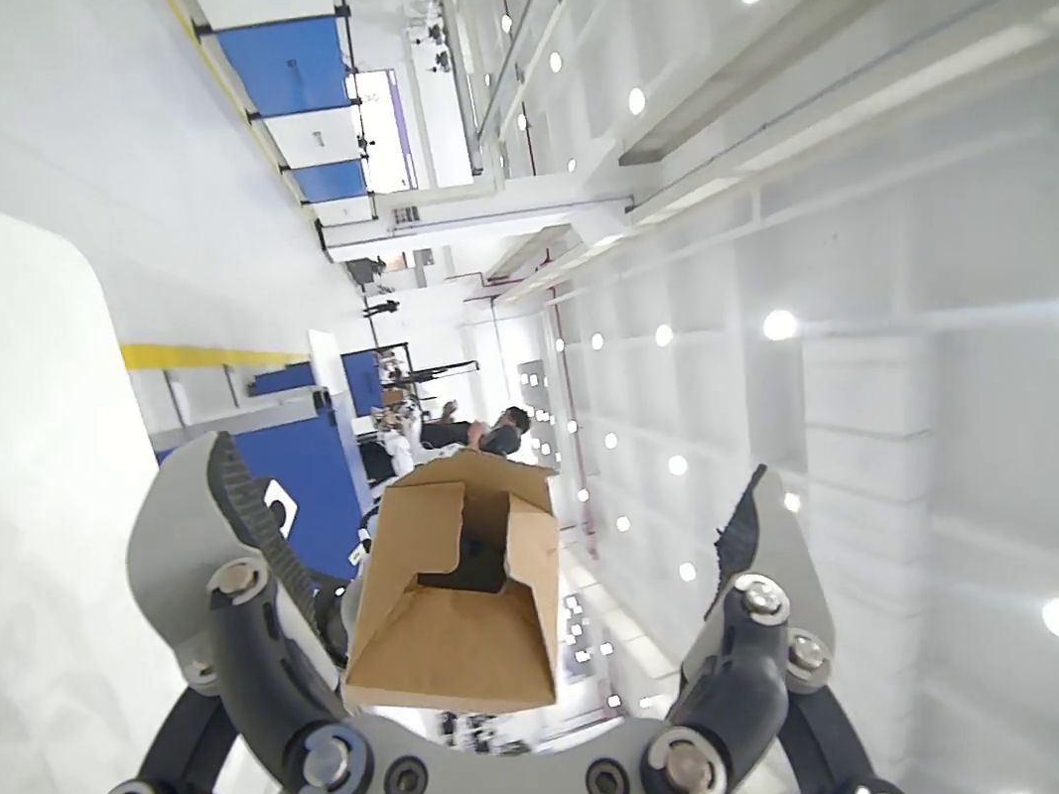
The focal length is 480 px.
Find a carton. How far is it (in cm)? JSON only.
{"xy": [451, 650], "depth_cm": 17.6}
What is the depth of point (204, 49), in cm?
325.6
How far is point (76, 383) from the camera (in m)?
0.413
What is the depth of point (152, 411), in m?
1.816
